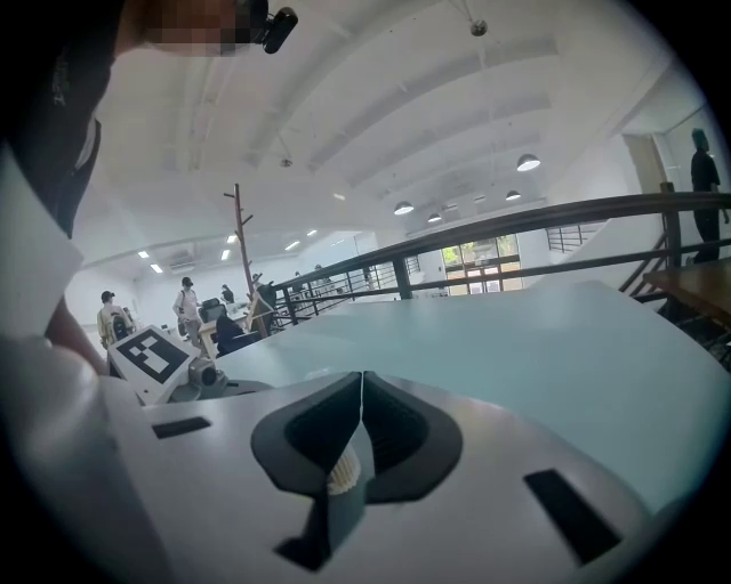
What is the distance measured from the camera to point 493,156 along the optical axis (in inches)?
132.02

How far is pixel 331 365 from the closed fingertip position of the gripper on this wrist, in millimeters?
317

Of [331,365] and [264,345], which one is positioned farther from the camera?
[264,345]

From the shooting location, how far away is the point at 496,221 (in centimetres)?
56.9

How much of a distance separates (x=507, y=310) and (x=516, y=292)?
0.604 ft

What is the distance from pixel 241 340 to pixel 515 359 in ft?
6.123

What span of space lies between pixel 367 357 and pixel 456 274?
6.620 metres

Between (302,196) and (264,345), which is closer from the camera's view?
(264,345)

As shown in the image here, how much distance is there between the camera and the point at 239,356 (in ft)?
1.788

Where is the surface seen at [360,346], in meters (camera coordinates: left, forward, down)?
(0.012, 0.461, 0.156)

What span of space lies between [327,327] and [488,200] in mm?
6889

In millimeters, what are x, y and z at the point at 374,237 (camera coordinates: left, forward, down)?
(-305, 5550, -1718)

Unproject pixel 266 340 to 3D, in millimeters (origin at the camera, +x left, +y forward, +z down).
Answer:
(430, 683, 223)

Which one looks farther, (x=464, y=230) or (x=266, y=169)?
(x=266, y=169)

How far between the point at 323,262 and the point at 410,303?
5.077 m

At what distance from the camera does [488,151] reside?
321.6cm

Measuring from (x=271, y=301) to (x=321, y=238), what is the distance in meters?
4.113

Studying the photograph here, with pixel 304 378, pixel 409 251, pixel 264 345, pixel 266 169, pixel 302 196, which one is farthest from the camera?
pixel 302 196

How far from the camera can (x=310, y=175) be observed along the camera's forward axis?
148.77 inches

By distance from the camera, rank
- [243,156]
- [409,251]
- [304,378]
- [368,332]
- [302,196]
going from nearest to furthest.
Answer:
[304,378], [368,332], [409,251], [243,156], [302,196]

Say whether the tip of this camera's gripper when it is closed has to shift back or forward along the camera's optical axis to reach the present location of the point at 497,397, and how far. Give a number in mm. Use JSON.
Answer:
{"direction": "forward", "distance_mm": 73}

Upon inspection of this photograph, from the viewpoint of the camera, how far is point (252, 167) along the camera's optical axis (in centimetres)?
286.0

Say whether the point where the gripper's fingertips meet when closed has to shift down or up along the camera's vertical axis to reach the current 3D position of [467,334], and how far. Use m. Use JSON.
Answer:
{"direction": "down", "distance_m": 0.054}

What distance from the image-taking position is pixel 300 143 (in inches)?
107.63

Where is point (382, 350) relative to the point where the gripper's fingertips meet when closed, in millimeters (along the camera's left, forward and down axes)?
(-49, 302, 97)

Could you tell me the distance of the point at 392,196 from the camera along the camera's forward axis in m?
5.372

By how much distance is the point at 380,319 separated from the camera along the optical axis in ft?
2.101
